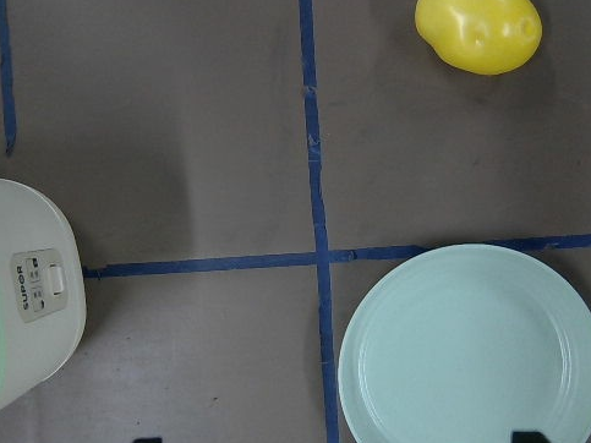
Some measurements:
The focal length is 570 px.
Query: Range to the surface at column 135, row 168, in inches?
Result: 18.2 in.
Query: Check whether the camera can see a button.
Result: Yep.
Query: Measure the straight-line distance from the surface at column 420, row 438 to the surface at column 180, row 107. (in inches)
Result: 12.9 in.
